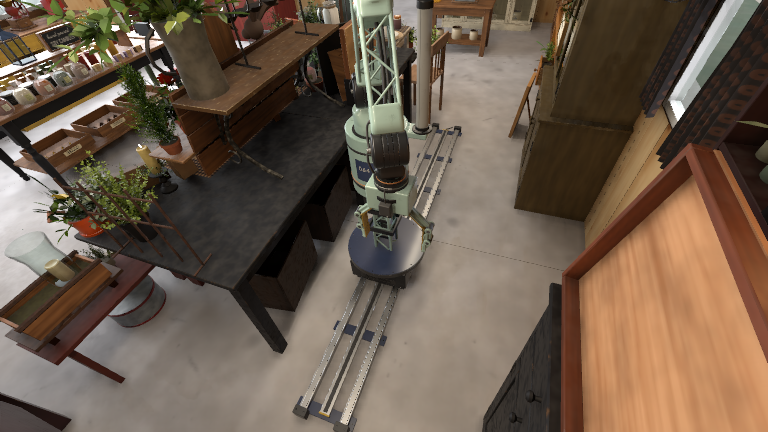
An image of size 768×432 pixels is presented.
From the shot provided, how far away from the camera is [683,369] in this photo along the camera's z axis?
1.445 feet

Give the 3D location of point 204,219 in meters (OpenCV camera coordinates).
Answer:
(-0.886, 0.017, 1.659)

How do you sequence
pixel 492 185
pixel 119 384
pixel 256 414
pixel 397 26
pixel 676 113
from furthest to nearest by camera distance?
1. pixel 397 26
2. pixel 492 185
3. pixel 119 384
4. pixel 256 414
5. pixel 676 113

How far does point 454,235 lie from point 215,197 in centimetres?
159.1

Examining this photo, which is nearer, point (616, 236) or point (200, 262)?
point (616, 236)

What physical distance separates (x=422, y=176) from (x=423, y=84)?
5.485ft

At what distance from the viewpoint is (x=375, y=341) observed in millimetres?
1916

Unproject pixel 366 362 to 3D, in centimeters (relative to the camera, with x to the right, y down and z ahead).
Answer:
(-9.6, 80.1, 183.8)

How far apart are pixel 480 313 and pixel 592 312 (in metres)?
1.40

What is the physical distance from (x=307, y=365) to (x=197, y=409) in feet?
1.94

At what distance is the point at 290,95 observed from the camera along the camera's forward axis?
2.23 meters

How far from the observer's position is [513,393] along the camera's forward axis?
3.582 ft

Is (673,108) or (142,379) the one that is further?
(142,379)

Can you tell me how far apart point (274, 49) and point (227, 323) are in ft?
5.33

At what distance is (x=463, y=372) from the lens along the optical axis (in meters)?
1.81

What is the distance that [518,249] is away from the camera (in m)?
2.35

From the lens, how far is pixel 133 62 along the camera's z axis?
3.37 meters

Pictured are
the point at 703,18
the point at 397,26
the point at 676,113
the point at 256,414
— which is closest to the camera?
the point at 703,18

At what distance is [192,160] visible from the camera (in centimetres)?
188.2

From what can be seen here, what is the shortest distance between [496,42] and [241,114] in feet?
14.72

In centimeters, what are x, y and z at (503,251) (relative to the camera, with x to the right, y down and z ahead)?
(83.5, 24.8, 234.6)

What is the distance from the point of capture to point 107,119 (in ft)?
11.47

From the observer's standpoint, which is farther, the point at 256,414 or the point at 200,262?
the point at 256,414
